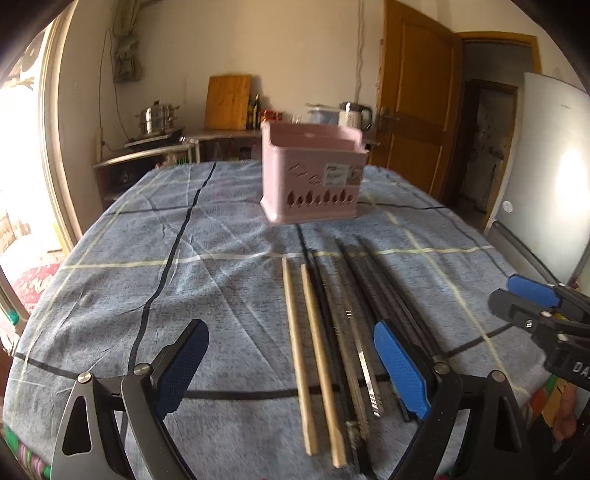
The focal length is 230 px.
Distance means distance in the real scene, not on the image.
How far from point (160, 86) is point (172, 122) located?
1.442 ft

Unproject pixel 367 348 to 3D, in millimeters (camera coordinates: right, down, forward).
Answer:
(61, 73, 168)

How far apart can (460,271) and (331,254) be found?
0.635ft

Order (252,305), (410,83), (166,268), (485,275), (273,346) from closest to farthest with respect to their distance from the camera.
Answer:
(273,346) → (252,305) → (166,268) → (485,275) → (410,83)

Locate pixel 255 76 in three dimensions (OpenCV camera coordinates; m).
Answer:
(-0.266, -1.308, 1.233)

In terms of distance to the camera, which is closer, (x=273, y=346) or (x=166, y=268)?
(x=273, y=346)

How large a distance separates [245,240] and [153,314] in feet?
0.470

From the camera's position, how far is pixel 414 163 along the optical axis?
1.450 metres

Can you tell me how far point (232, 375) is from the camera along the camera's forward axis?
0.467 feet

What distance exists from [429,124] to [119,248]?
6.240 ft

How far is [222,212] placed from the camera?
0.336 metres

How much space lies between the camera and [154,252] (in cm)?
24.8

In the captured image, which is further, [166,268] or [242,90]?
[242,90]

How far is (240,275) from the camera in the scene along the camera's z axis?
0.226 meters

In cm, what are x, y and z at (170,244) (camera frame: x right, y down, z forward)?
(-15.7, -1.8, 26.3)

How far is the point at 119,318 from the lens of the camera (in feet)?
0.537

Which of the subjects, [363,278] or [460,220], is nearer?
[363,278]

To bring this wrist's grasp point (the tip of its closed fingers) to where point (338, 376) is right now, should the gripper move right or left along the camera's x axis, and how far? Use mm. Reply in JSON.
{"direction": "right", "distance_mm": 34}

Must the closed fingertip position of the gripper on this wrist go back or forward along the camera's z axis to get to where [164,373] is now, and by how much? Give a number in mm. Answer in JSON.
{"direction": "back", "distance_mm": 66}

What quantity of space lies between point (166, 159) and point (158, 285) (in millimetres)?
1323

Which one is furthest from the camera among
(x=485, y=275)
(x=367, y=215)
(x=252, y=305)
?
(x=367, y=215)

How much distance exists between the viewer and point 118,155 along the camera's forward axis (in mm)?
1006

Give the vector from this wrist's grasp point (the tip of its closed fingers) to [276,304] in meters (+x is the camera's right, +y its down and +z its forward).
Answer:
(-0.014, 0.007, 0.071)

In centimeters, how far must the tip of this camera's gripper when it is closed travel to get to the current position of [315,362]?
5.4

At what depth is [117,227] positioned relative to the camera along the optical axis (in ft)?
0.956

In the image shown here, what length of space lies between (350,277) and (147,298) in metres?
0.212

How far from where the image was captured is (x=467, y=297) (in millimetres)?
215
